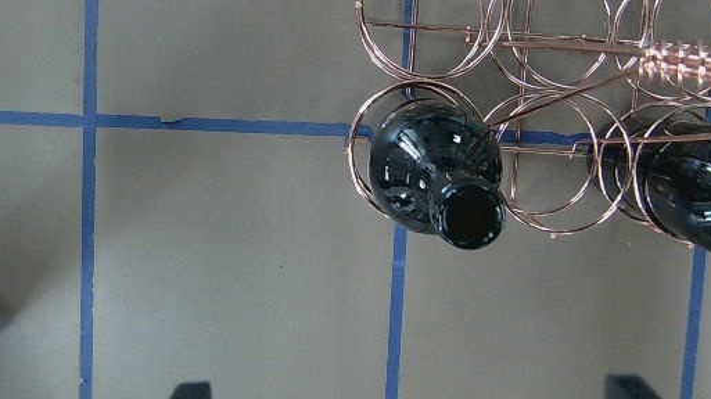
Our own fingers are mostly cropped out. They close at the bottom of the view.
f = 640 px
[INFO] hand-frame displacement to the bottle @ (434, 155): 1.1 in right, 1.5 in up, 6.6 in forward
